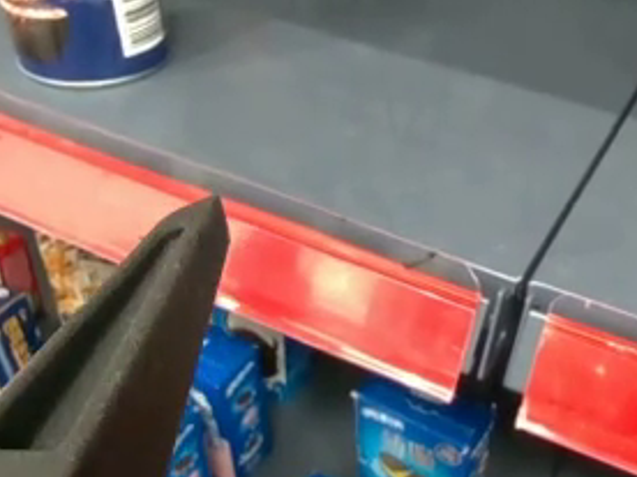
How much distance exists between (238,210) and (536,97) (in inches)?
6.07

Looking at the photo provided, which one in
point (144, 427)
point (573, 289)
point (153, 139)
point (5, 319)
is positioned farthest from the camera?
point (5, 319)

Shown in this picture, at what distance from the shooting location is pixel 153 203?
1.028 feet

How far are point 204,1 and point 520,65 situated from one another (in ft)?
0.59

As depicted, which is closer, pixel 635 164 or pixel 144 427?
pixel 144 427

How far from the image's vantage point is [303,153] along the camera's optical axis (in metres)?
0.31

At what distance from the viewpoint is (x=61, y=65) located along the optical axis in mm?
350

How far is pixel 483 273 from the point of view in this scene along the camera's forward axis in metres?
0.25

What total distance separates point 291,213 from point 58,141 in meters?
0.11

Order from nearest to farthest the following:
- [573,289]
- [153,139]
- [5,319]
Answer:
[573,289] → [153,139] → [5,319]

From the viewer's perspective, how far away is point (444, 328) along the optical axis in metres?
0.26

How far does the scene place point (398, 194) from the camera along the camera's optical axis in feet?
0.95

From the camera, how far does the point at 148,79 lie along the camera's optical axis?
36.2cm

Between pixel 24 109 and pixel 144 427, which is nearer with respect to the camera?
pixel 144 427

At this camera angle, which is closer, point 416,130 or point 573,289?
point 573,289

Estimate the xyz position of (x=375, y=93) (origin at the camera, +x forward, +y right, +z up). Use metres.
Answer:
(0.351, 0.028, 0.068)

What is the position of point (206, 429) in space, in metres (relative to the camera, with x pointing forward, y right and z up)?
(0.622, -0.085, -0.152)

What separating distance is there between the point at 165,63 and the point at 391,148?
0.13m

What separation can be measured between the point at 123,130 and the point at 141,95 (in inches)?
1.14

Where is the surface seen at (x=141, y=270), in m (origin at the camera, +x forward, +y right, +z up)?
(0.108, -0.023, -0.004)

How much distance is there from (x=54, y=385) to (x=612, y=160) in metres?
0.27

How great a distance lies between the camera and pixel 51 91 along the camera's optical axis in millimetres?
353

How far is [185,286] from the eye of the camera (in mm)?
110
